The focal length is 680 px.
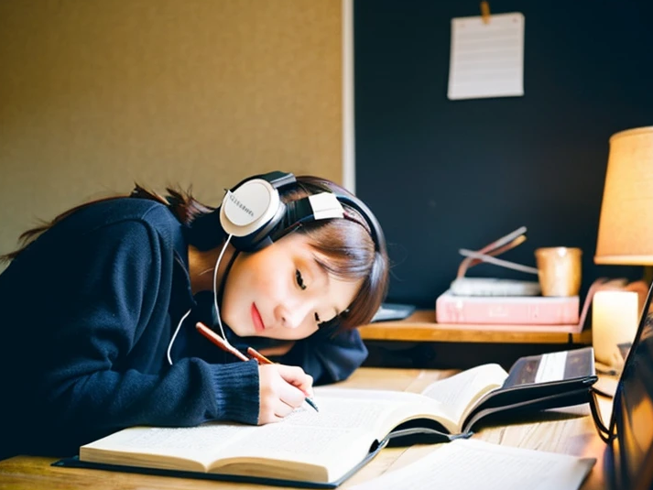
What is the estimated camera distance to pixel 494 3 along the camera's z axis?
79.8 inches

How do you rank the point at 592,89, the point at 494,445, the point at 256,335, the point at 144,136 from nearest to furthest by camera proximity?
the point at 494,445 → the point at 256,335 → the point at 592,89 → the point at 144,136

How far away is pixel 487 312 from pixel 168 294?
882mm

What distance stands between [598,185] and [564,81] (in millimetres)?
321

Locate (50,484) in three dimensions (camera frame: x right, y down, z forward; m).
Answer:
(-0.31, 0.26, 0.75)

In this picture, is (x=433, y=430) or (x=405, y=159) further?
(x=405, y=159)

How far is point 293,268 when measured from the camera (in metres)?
1.11

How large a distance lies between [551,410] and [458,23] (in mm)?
1351

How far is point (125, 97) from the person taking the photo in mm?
2330

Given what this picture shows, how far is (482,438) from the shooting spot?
926mm

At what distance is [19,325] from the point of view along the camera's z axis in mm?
1015

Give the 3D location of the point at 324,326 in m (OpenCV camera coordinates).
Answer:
(0.00, 0.16, 1.31)

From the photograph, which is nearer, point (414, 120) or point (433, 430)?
point (433, 430)

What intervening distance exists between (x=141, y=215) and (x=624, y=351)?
3.12 ft

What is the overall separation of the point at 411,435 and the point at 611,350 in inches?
27.3

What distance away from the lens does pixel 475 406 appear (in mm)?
971

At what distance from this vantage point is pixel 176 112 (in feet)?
7.47

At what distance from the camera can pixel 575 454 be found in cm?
84

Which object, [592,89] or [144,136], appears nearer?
[592,89]

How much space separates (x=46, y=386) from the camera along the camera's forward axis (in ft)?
3.00

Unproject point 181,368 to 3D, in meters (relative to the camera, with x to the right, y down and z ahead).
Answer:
(-0.20, 0.17, 0.94)

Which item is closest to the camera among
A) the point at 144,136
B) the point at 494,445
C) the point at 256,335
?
the point at 494,445

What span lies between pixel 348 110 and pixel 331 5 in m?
0.33
